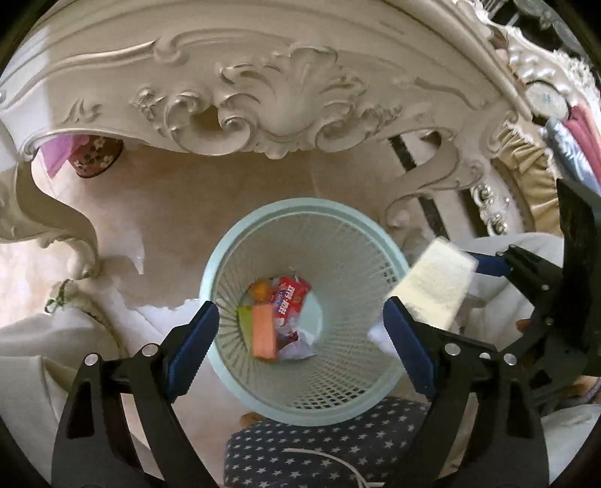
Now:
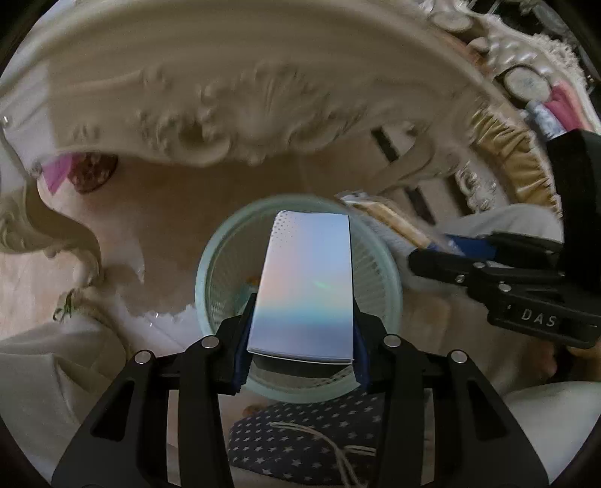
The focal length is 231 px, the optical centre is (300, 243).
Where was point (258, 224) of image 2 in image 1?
[272, 226]
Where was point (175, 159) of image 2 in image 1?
[185, 147]
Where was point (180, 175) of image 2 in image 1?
[188, 165]
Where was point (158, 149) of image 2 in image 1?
[166, 135]
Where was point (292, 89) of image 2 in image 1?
[327, 79]
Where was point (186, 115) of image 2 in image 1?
[201, 97]
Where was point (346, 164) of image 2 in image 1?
[362, 167]
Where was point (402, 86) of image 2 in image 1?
[439, 91]
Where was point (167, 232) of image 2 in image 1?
[170, 225]
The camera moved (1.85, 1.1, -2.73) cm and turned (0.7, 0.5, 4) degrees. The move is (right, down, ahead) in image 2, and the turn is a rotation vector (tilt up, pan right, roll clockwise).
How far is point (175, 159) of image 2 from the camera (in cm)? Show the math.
Match in image 1: (185, 147)
Lens distortion: too large to triangulate
Depth by eye ≈ 20.6 cm
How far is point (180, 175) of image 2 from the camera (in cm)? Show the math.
Match in image 1: (188, 165)
Lens distortion: too large to triangulate
Depth by eye ≈ 51.5 cm
